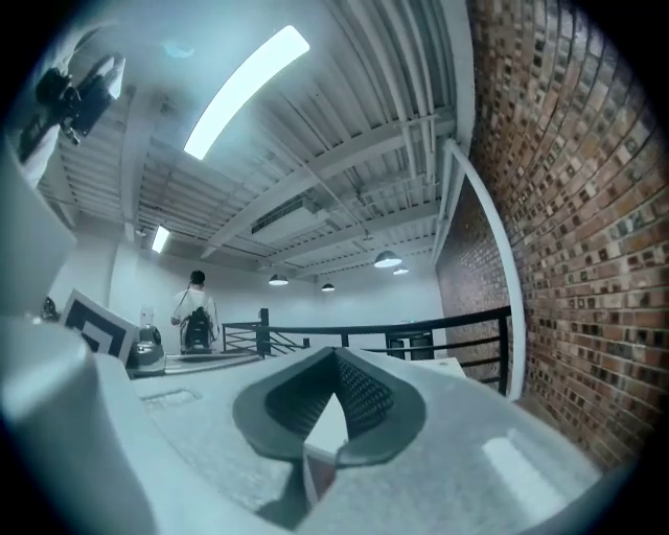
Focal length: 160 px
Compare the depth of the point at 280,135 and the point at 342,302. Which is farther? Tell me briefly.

The point at 342,302 sits farther back.

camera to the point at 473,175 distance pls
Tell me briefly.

That's 0.92 metres.

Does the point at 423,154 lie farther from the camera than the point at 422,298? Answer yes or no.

No.

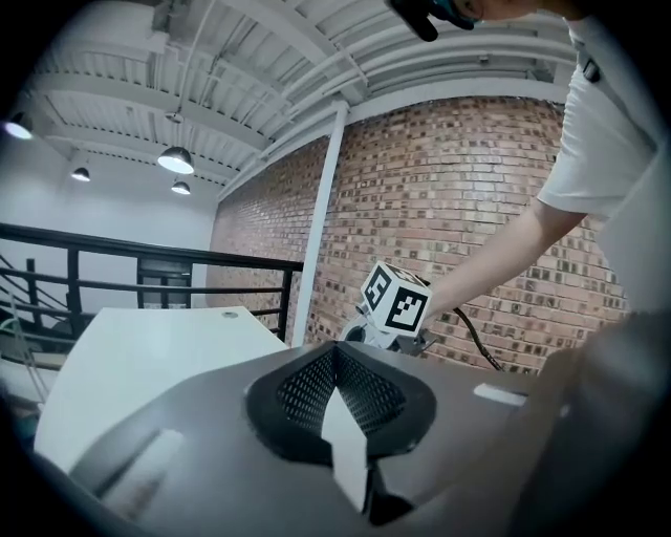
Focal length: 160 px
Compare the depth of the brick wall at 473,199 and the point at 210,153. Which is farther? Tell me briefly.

The point at 210,153 sits farther back.

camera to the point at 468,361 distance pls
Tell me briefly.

That's 0.60 metres.

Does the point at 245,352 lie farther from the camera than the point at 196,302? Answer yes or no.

No.

